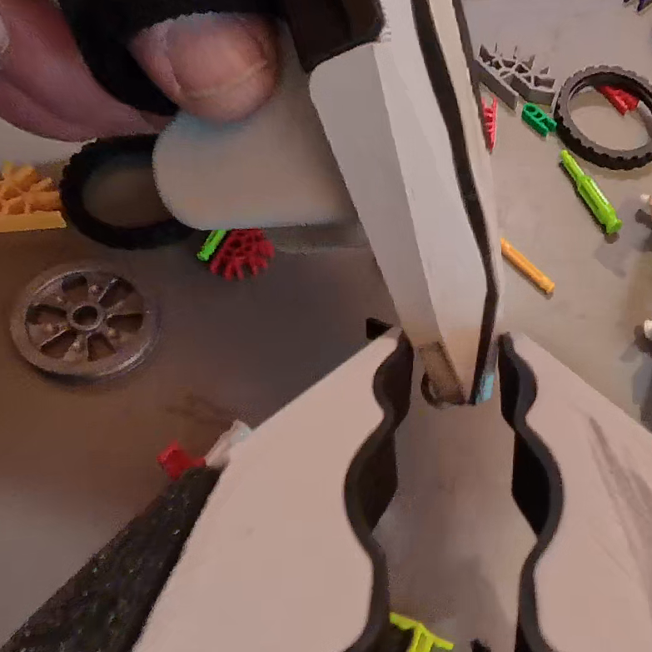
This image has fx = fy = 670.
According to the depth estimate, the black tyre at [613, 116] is 26cm from the camera.
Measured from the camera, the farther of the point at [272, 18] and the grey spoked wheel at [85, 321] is the grey spoked wheel at [85, 321].
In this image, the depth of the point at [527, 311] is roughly 21cm.
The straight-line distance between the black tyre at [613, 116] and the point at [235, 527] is 24cm.
